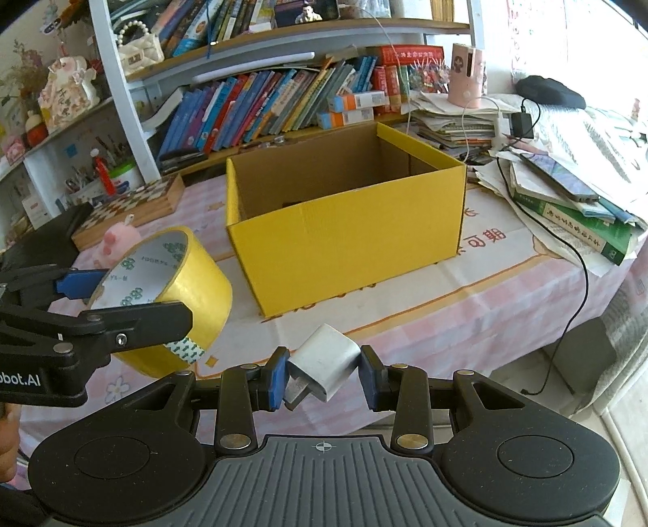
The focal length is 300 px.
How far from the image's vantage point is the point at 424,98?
2.124 ft

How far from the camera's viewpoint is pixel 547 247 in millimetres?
325

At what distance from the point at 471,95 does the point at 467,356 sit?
2.029 feet

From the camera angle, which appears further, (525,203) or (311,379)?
(525,203)

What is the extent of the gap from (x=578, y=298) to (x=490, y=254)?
0.508ft

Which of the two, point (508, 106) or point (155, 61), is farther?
point (508, 106)

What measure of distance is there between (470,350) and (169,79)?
3.367 feet

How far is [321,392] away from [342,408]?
201mm

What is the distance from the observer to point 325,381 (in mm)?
119

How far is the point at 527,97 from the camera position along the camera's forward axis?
2.903ft

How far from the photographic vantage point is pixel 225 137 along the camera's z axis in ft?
2.325

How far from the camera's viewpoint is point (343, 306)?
31.4 centimetres

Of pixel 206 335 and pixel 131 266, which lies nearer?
pixel 206 335

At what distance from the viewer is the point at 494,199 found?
428mm

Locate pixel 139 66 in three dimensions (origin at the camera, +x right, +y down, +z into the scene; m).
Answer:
(-0.433, -0.498, 0.468)

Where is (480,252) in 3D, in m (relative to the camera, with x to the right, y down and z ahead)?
(0.193, -0.035, 0.342)

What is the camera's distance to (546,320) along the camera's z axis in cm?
32.2
